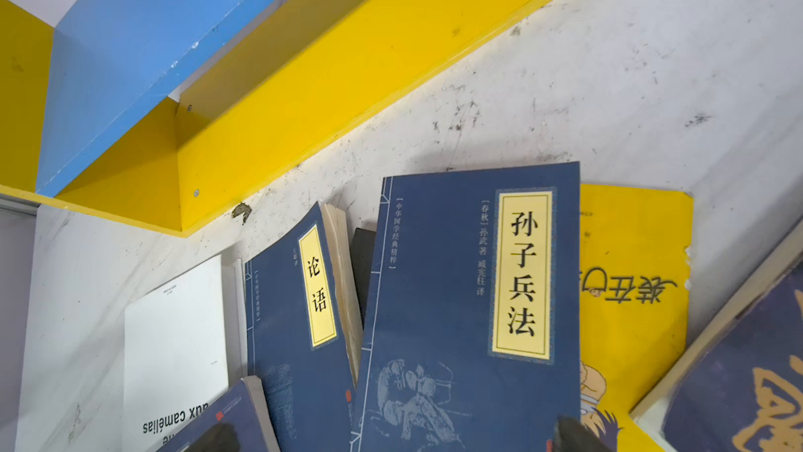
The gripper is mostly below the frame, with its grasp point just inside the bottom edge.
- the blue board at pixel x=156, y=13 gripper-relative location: Left by 173 millimeters, then up by 122 millimeters, then forward by 238 millimeters.
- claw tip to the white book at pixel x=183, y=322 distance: 337 millimeters.
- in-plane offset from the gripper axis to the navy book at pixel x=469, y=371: Right by 49 millimeters, then down by 62 millimeters.
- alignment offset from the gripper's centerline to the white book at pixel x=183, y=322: Left by 215 millimeters, then down by 138 millimeters.
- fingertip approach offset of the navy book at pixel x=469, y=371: 81 millimeters.
